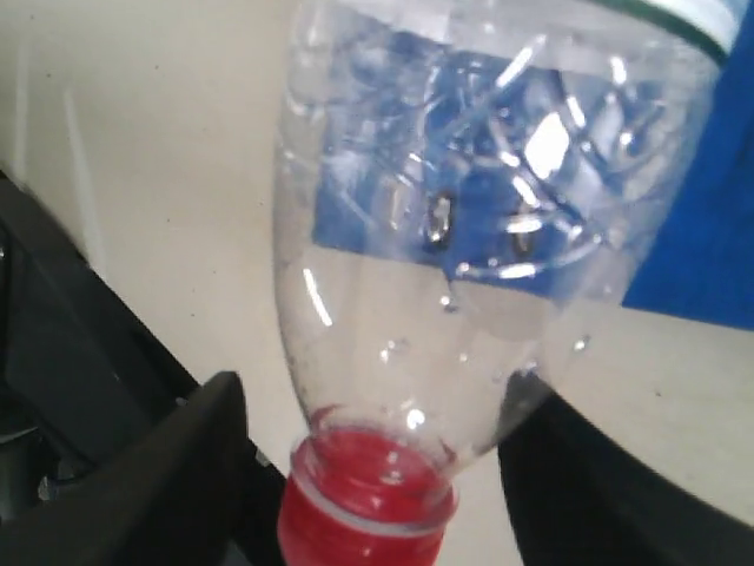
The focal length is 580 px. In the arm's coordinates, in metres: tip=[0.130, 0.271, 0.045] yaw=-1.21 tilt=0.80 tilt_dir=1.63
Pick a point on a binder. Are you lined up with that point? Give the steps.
Binder: at (694, 236)
Where the gripper would land if lowered vertically: (510, 358)
Error right in the picture ≈ 0.049 m
Error up in the picture ≈ 0.039 m
Picture right, in the arm's axes = (cos(yaw), sin(yaw)) = (cos(-1.21), sin(-1.21)) = (0.353, -0.936)
Picture up, in the arm's axes = (-sin(yaw), cos(yaw)) = (0.936, 0.353)
Move = error right × picture right + error up × picture up = 0.049 × (0.353, -0.936) + 0.039 × (0.936, 0.353) = (0.054, -0.032) m
New position = tip + move = (0.130, 0.271) + (0.054, -0.032) = (0.184, 0.239) m
Distance to move = √(0.054² + (-0.032)²) = 0.063 m
Lined up (within 0.02 m)? 0.063 ≥ 0.02, so no
